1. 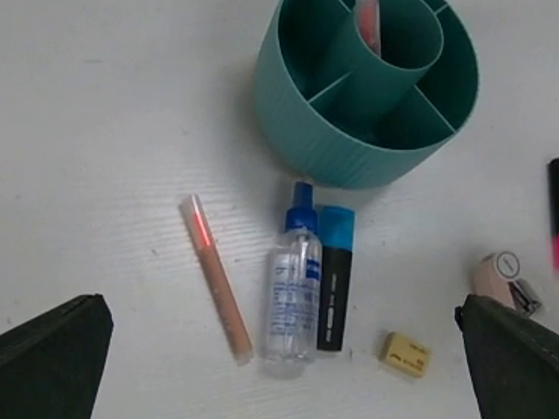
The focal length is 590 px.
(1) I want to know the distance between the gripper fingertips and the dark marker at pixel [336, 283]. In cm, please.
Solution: 26.3
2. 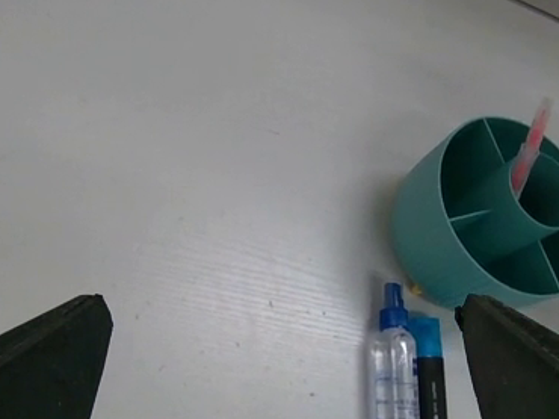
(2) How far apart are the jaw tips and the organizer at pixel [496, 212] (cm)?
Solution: 30.8
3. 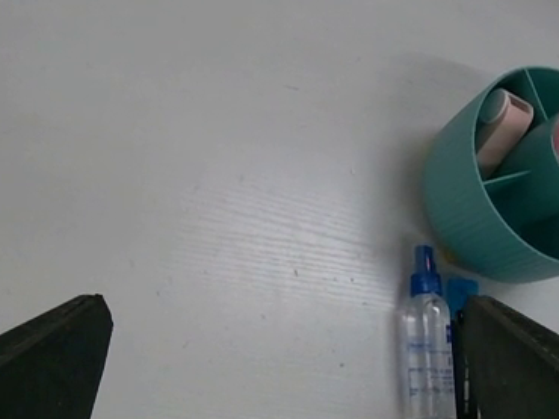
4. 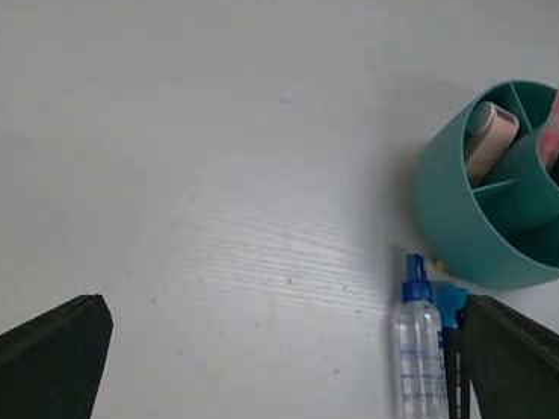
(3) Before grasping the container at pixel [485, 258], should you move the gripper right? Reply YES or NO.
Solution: YES
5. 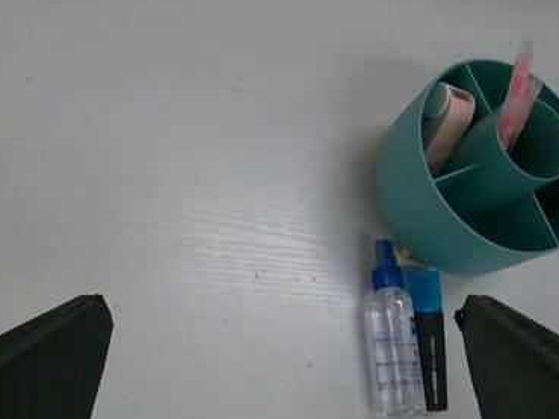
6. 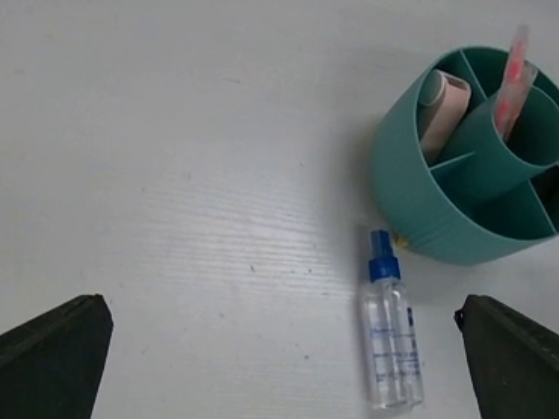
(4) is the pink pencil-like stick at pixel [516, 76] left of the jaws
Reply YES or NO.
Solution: NO
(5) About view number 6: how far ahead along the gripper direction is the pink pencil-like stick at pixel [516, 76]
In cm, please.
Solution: 23.1
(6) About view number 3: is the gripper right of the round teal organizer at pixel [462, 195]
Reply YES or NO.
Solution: NO
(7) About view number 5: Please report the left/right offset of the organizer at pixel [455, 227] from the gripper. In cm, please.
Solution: right: 10.5
